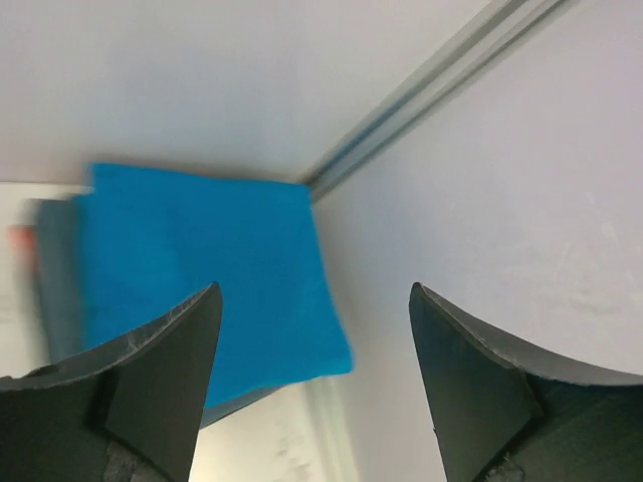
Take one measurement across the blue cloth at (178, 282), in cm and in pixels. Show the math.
Actual size ≈ 23.3 cm
Opposite edges: (84, 291), (323, 270)
Size in pixels = √((323 − 84)² + (291 − 270)²) = 240 px
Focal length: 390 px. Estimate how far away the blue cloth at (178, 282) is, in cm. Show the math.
Depth = focal length × actual size ÷ size in pixels = 390 × 23.3 ÷ 240 = 37.9 cm
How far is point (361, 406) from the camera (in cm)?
46.0
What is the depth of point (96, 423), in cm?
6.7
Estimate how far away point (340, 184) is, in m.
0.477
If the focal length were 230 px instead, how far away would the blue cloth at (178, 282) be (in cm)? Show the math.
Depth = focal length × actual size ÷ size in pixels = 230 × 23.3 ÷ 240 = 22.3 cm
